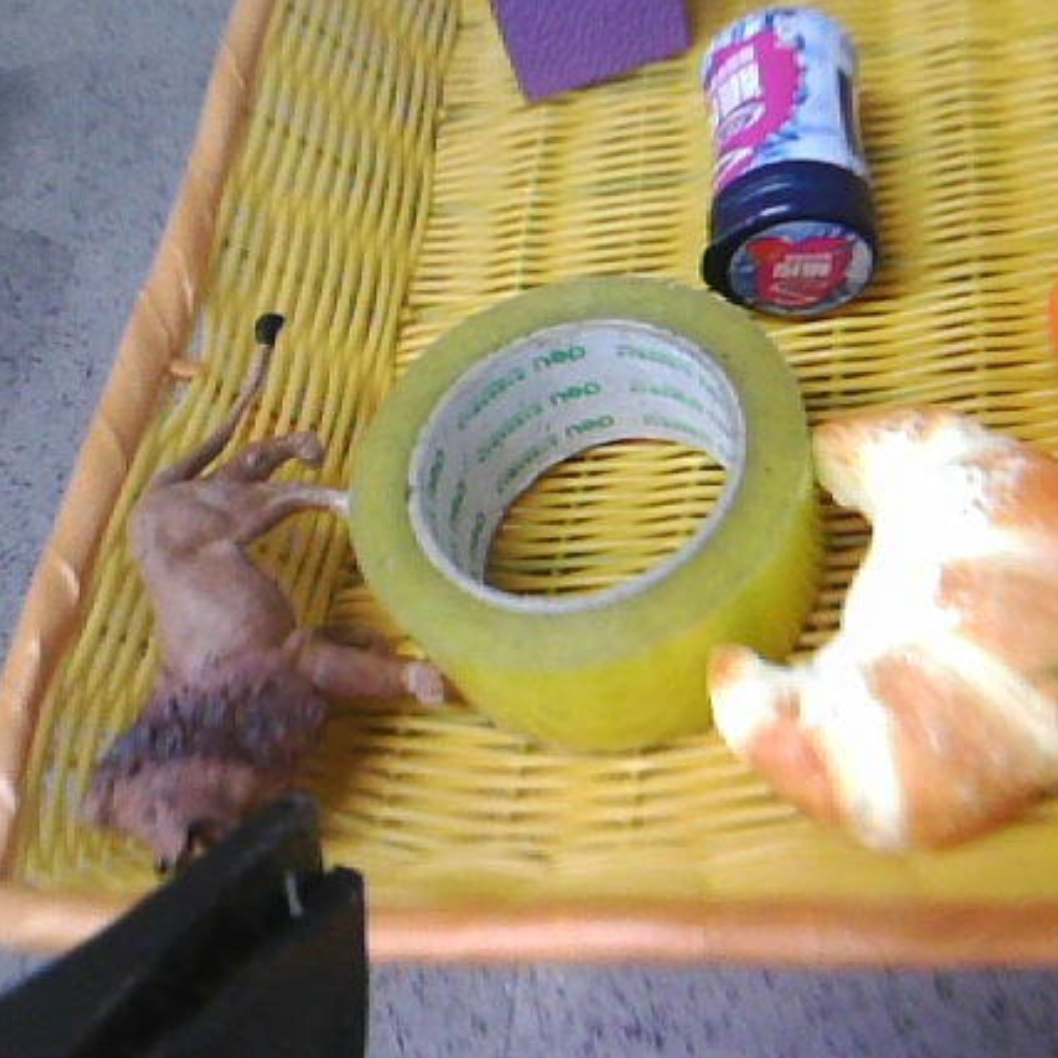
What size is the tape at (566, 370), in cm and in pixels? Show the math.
True size ≈ 10.8 cm
Edge pixels: (433, 659), (774, 349)
Size in pixels = √((774 - 433)² + (659 - 349)²) = 461 px
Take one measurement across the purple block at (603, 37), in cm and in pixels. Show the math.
True size ≈ 6.2 cm
Edge pixels: (504, 37), (687, 37)
Size in pixels = 687 - 504 = 183 px
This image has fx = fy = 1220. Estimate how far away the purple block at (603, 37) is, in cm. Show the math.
Distance from the camera = focal length · true size / size in pixels = 1220 · 6.2 / 183 = 41.3 cm
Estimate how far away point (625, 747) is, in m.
0.291
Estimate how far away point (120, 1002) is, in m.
0.080
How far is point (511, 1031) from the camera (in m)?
0.280
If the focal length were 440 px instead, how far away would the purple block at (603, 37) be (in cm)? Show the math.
Distance from the camera = focal length · true size / size in pixels = 440 · 6.2 / 183 = 14.9 cm
